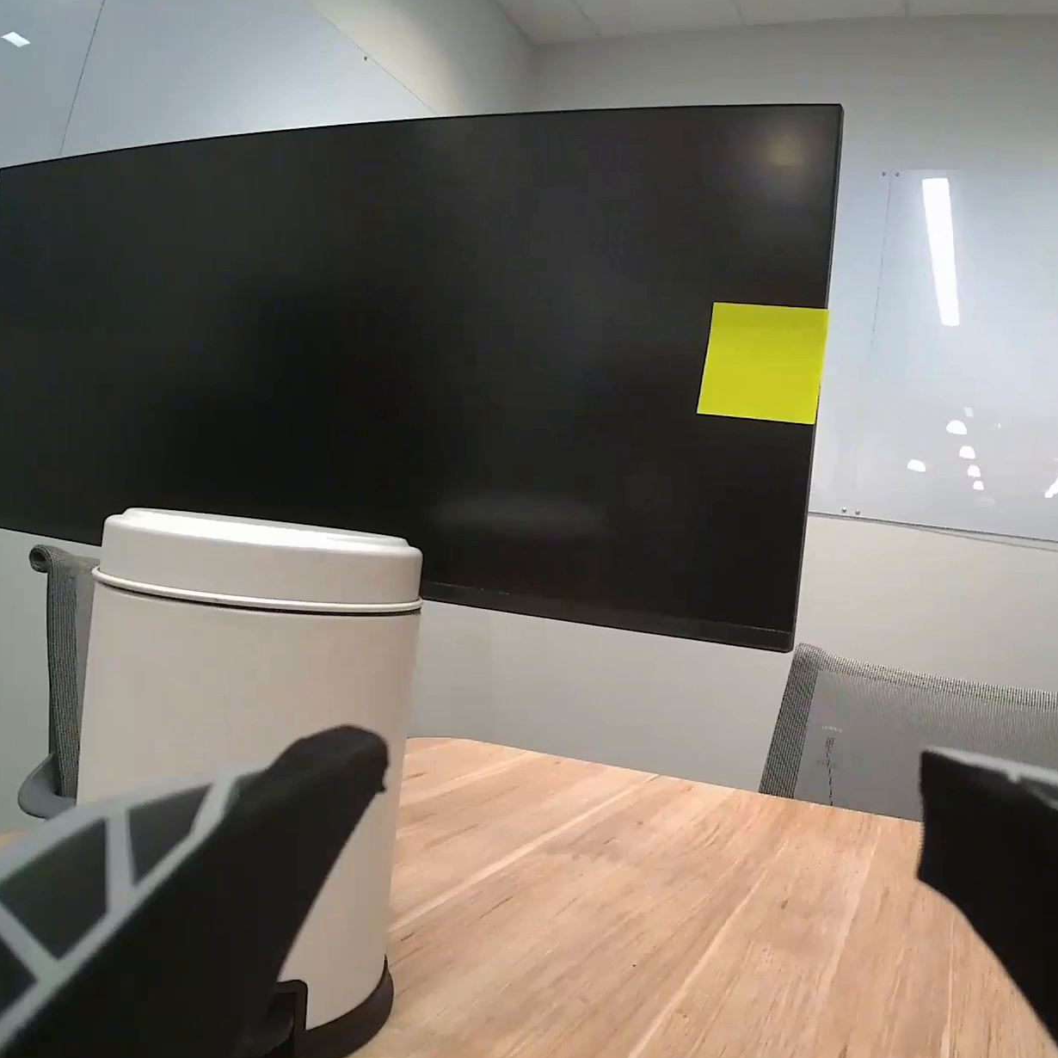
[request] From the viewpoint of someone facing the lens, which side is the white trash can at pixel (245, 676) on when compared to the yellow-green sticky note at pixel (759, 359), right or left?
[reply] right
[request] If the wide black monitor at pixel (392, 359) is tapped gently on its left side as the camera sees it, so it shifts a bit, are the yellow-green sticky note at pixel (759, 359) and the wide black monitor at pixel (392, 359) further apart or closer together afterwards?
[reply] closer together
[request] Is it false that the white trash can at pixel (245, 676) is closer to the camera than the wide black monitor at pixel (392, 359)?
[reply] no
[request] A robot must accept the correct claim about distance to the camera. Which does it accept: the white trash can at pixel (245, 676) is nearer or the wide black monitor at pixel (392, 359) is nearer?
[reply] the white trash can is nearer
